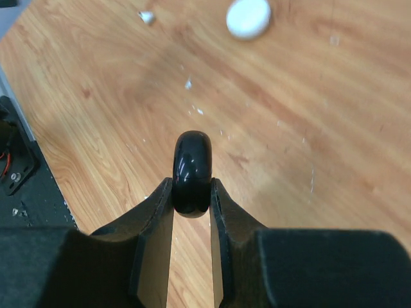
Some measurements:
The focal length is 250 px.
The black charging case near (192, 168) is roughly 20 millimetres across.
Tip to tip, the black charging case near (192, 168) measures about 46 millimetres.
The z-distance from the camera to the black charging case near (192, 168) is 125 millimetres.
